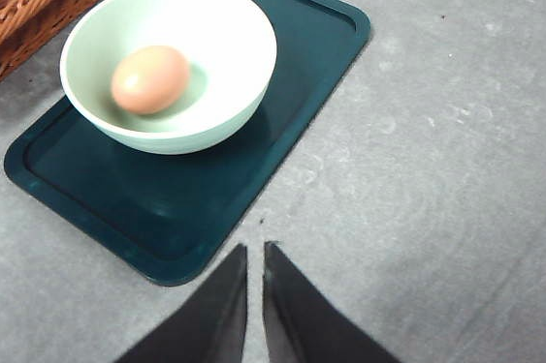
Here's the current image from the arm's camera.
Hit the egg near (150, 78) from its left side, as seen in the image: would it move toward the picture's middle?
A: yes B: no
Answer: A
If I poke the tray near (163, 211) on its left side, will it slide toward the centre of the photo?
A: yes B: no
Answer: A
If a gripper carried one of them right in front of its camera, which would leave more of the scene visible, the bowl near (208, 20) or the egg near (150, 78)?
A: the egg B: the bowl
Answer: A
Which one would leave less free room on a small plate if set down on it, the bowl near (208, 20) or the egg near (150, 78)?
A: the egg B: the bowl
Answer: B
